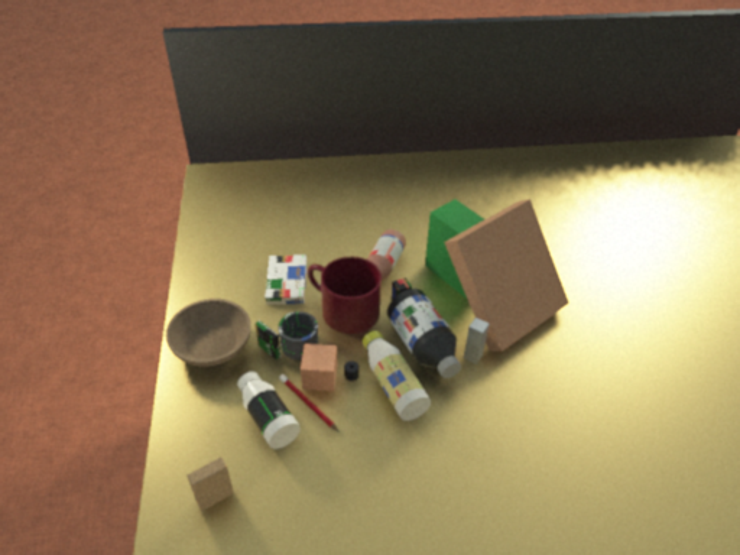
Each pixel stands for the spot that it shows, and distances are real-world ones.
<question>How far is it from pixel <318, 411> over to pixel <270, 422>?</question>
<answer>7.8 centimeters</answer>
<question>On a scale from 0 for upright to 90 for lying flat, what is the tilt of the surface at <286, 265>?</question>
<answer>90°</answer>
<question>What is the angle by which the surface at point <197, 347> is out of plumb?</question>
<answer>89°</answer>
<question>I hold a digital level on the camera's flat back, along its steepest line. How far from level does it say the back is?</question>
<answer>46°</answer>
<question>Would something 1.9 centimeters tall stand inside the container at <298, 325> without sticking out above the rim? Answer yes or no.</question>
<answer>Yes</answer>
